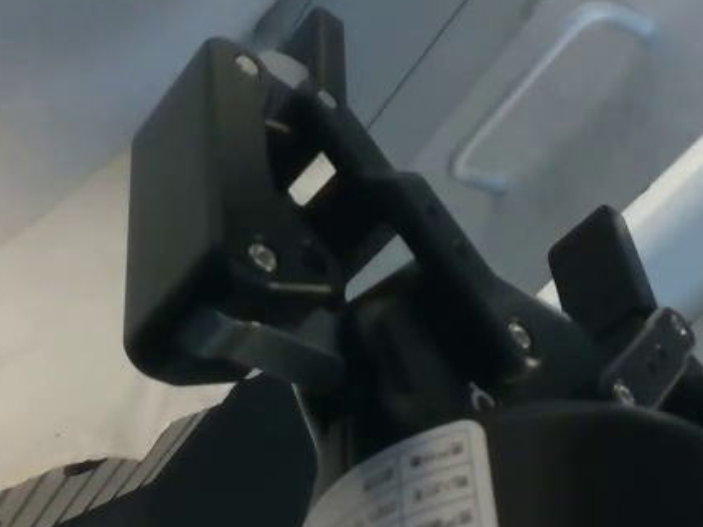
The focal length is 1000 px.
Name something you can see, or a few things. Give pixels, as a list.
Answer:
- curved drawer handle [526, 86]

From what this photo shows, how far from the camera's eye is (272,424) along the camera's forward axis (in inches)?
47.09

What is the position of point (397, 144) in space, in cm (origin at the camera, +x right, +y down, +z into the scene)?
(2.5, -6.4, 53.6)

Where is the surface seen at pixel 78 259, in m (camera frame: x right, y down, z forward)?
(-0.182, -0.003, 0.661)

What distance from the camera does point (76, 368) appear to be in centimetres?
79.9

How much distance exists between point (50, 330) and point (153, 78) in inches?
10.41

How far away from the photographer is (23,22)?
460mm

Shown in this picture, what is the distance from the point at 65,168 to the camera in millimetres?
542

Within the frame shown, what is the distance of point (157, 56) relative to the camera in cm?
52.1

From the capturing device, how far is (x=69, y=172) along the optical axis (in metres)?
0.545

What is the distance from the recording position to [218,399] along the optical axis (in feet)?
3.603

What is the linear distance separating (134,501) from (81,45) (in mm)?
810

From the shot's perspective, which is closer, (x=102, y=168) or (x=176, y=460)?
(x=102, y=168)

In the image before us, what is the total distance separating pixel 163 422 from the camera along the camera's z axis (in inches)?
39.92

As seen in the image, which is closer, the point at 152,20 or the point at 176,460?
the point at 152,20

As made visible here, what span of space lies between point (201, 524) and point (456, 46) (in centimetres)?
84.0

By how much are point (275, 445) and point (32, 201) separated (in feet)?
2.304

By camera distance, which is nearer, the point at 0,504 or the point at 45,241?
the point at 45,241
